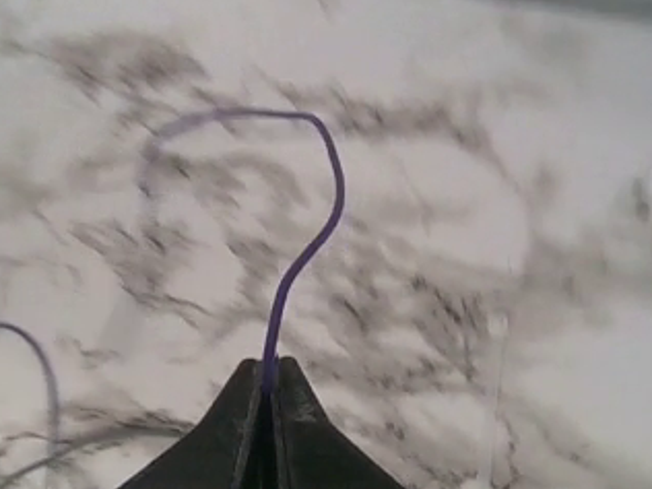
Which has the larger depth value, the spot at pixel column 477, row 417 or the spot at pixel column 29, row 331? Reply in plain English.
Between the spot at pixel column 477, row 417 and the spot at pixel column 29, row 331, the object deeper in the scene is the spot at pixel column 29, row 331.
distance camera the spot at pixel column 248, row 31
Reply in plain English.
From the lens, the spot at pixel column 248, row 31 is about 0.40m away.
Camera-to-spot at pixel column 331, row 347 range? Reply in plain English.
The camera is separated from the spot at pixel column 331, row 347 by 0.34m.
